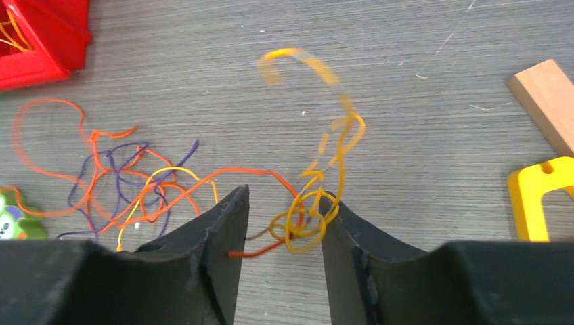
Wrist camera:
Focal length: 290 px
left or right to line up w/ the red plastic bin @ (51, 19)? Reply in plain English.
Answer: Looks like left.
How far does the hand have to reach forward to get level with the red plastic bin @ (51, 19)? Reply in plain English.
Answer: That'd be 18.8 centimetres.
Ignoring left-right and up-down, how far ahead of the fingers along the approach axis is the wooden block @ (541, 86)? Reply in plain English.
Answer: 8.3 centimetres or so.
from the fingertips, is the small green toy @ (20, 226) under 50 centimetres away
Answer: yes
gripper has to go right for the wooden block @ (541, 86)?
Answer: yes
